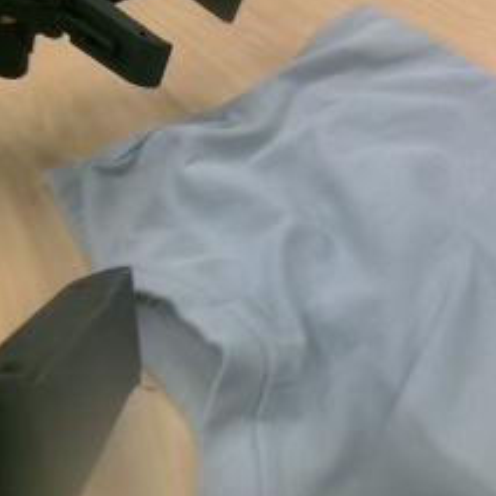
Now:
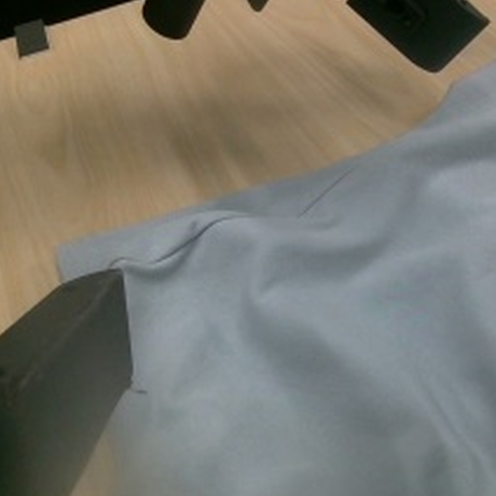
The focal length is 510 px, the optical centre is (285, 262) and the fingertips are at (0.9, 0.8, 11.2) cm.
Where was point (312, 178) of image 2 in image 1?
[221, 102]
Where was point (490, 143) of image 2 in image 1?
[342, 62]
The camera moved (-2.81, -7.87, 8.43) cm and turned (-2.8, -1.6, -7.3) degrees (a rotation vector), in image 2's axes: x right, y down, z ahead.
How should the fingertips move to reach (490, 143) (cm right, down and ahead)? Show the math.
Same point in image 1: (342, 62)
Lens distortion: small
Corrected for the turn = (342, 62) rotated by (2.8, 1.6, 7.3) degrees = (385, 42)
Disparity in x = 385 − 490 = -105 px
Pixels from centre = 385 − 285 = 100 px
Depth = (focal length × move right − pixels from centre × move ahead) ÷ disparity = (510 × (-2.81) − 100 × 8.43) ÷ (-105) = (-1433.1 − 843) ÷ (-105) = -2276.1 ÷ (-105) = 21.7 cm
Right of the camera = (x − centre x) × depth ÷ focal length = (490 − 285) × 21.7 ÷ 510 = 8.7 cm
Down from the camera = (y − centre y) × depth ÷ focal length = (143 − 262) × 21.7 ÷ 510 = -5.1 cm
Offset = (right, down, depth) − fingertips = (8.7, -5.1, 21.7) − (0.9, 0.8, 11.2) = (7.8, -5.9, 10.5) cm
Is that point where the fingertips would close? no
